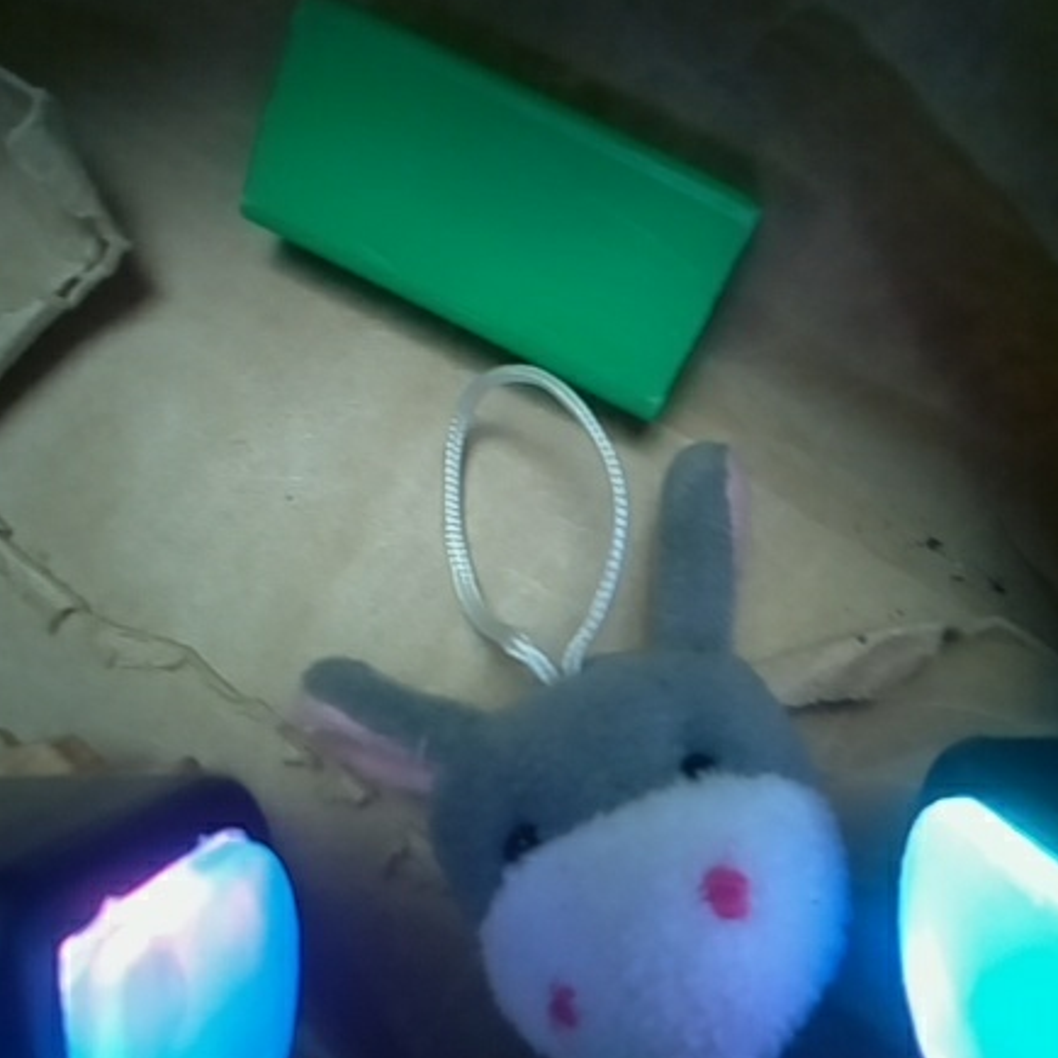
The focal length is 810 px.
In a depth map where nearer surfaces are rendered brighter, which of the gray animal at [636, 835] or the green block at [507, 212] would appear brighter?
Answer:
the gray animal
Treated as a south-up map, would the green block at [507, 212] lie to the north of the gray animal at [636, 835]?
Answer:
no
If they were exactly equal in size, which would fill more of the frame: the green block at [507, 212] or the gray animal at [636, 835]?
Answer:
the gray animal
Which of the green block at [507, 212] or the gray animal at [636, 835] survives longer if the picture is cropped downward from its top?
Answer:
the gray animal
